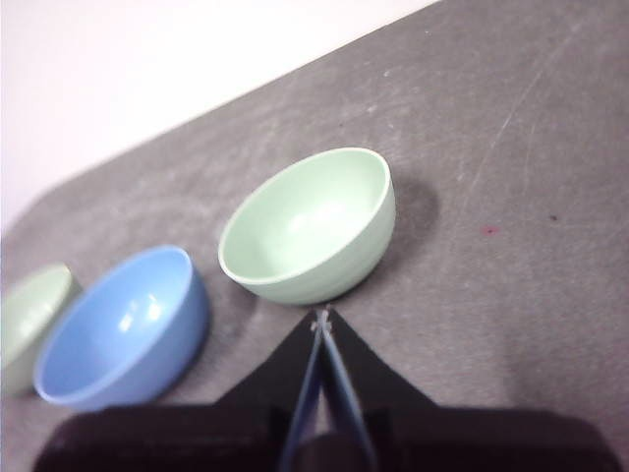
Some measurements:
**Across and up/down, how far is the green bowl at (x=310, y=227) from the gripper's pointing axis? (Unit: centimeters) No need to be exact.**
Move 1cm left and 6cm down.

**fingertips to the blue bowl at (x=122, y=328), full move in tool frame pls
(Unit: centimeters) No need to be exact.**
The gripper should go 17cm left, 14cm down and 22cm forward.

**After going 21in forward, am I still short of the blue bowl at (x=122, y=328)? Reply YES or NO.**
NO

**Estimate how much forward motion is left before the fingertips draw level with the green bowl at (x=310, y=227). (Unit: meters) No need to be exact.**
Around 0.24m forward.

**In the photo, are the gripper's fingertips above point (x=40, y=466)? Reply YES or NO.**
YES.

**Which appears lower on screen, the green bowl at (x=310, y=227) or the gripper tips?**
The gripper tips are lower in the image.

